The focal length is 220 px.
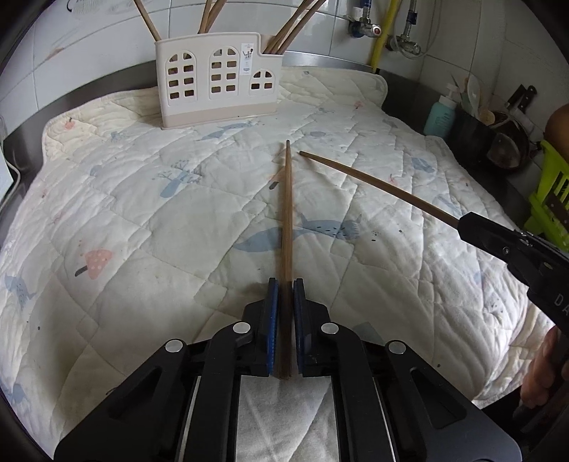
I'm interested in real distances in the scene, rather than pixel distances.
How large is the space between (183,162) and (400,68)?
594 millimetres

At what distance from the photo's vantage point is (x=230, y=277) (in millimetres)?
128

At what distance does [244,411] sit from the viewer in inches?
3.00

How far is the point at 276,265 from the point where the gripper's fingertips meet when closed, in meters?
0.015

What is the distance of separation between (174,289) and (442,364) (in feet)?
0.571

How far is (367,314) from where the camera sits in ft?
0.389

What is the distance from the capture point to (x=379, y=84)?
16.10 inches

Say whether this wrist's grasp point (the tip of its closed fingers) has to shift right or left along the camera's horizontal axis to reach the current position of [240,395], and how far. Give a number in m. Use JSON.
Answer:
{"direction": "left", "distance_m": 0.022}

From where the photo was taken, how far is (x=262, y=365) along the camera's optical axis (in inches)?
2.52

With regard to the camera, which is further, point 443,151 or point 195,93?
point 443,151

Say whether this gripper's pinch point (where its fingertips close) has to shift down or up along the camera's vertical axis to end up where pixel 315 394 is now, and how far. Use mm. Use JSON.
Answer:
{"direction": "down", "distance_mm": 47}

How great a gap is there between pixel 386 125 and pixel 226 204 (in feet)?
1.224

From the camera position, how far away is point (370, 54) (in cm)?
37.5

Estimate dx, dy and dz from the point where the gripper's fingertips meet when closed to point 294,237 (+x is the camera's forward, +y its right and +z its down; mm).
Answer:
(23, 6, -29)

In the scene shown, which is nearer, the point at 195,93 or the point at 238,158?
the point at 238,158

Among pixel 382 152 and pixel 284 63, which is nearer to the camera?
pixel 382 152

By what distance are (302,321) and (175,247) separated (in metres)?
0.101

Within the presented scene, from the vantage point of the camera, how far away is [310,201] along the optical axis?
18.1cm

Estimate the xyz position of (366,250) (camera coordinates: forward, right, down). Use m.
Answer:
(0.153, 0.058, 0.015)

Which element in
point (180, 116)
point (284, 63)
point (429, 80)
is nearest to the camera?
point (180, 116)

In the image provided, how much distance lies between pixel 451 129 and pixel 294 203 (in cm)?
48.9

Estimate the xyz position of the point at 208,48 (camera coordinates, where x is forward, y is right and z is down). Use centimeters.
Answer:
(20.3, -10.5, -24.2)

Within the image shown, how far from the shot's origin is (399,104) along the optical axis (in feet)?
1.592

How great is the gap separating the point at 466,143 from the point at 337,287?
1.621 ft

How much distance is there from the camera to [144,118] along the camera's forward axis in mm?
294

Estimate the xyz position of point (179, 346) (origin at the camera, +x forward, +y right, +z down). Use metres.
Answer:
(0.065, -0.039, 0.043)

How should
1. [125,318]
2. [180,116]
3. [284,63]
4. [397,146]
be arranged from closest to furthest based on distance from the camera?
[125,318] → [180,116] → [397,146] → [284,63]
